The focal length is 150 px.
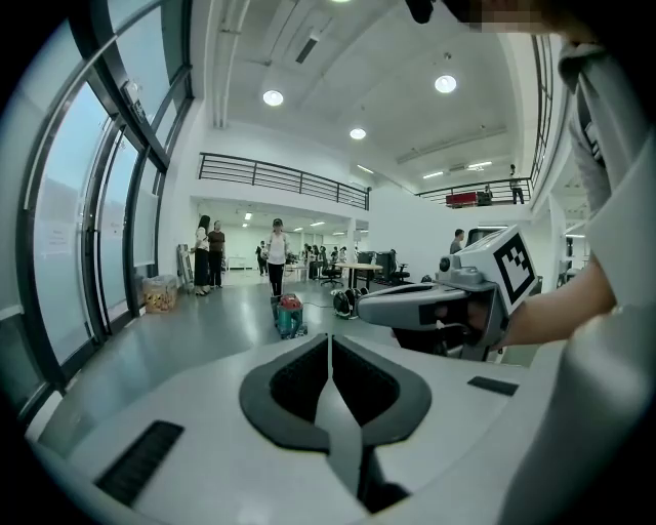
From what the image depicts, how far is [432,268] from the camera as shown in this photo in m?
4.236

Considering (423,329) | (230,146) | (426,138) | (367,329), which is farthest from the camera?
(426,138)

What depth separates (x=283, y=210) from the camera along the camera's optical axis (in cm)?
515.4

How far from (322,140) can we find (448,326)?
6.721 meters

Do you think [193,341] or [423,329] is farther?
[193,341]

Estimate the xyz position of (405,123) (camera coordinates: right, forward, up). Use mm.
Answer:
(3007, 4507, 5303)

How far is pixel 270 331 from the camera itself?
179.9cm

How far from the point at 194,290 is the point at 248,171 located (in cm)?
364.0

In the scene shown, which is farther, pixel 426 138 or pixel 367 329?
pixel 426 138

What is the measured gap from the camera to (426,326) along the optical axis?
0.398 ft

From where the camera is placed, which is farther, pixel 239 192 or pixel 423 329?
pixel 239 192

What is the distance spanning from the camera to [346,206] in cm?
589.0

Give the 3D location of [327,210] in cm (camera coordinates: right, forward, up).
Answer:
(-2.5, 543.3, 175.4)

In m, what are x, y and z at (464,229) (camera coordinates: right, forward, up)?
(3.868, 3.514, 0.856)

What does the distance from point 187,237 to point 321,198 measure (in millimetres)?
4335

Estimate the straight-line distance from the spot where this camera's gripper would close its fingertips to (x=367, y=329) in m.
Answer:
2.138

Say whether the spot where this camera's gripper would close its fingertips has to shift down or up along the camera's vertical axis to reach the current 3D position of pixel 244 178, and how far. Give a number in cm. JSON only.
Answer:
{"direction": "up", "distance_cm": 246.8}

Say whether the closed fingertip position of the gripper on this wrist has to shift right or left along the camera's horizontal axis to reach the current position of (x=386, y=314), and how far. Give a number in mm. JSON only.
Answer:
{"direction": "right", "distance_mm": 48}

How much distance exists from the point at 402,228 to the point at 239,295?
5316 mm

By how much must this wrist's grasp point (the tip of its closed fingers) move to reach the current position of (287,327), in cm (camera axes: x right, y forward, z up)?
(-49.3, 162.2, -76.3)

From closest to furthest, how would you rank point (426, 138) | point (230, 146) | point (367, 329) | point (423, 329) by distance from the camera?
1. point (423, 329)
2. point (367, 329)
3. point (230, 146)
4. point (426, 138)

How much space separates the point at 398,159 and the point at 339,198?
4.648 m

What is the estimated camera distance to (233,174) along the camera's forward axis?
3818 mm

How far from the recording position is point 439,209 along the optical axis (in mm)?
4076

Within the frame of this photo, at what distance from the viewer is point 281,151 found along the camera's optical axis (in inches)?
177.25

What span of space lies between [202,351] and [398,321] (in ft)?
6.287

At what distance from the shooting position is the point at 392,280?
484.5 cm
